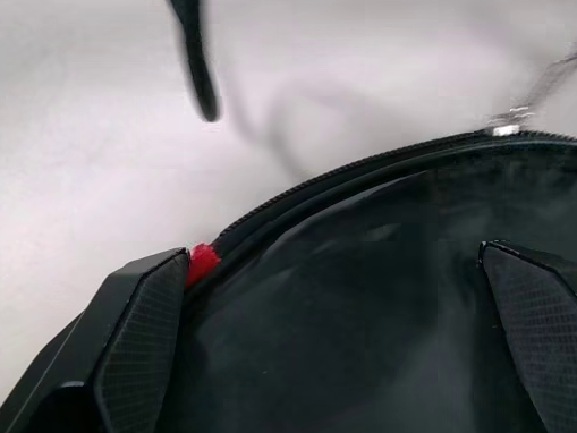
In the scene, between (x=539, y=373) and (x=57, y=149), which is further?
(x=57, y=149)

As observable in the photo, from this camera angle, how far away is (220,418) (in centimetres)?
8.4

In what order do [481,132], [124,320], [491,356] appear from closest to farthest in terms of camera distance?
[124,320] → [491,356] → [481,132]

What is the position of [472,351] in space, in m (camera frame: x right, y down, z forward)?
(0.039, 0.029, 0.093)

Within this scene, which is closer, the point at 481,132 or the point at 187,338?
the point at 187,338

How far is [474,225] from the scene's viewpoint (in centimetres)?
10.6

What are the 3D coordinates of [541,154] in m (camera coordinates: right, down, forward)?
(0.064, -0.016, 0.113)

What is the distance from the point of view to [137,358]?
70 mm

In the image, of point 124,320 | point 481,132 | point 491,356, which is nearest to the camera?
point 124,320

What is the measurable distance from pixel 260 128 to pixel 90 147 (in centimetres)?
4.9

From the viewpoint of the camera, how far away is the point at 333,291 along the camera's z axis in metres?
0.098

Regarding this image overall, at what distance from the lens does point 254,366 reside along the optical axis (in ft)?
0.299

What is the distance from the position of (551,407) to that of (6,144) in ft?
0.488

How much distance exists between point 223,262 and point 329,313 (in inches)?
1.00

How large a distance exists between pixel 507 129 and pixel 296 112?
6.0 cm

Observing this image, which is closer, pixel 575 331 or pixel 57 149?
pixel 575 331

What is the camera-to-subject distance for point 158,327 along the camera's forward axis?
0.078 m

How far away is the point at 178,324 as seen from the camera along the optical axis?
86 mm

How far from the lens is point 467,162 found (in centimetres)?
11.1

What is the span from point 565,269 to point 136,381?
74mm

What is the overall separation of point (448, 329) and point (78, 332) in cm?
7.3

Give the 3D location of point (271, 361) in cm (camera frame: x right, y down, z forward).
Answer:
(-0.4, 3.0, 9.2)

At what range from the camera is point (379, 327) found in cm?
9.7
